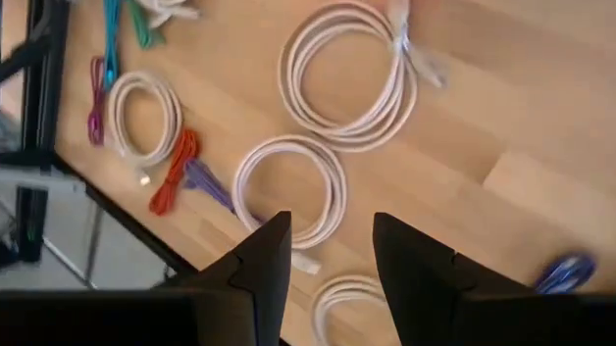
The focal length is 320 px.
In this image, the depth of the spot at 25,169 is roughly 580mm.
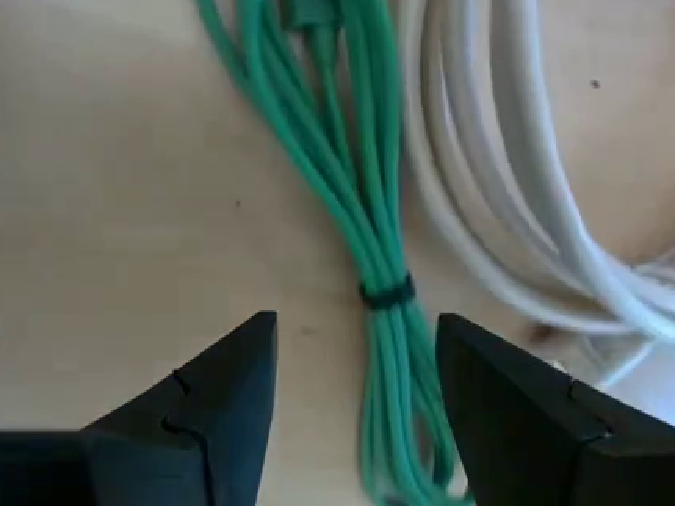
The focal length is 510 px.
In this image, the depth of the spot at 603,281 is roughly 134mm.
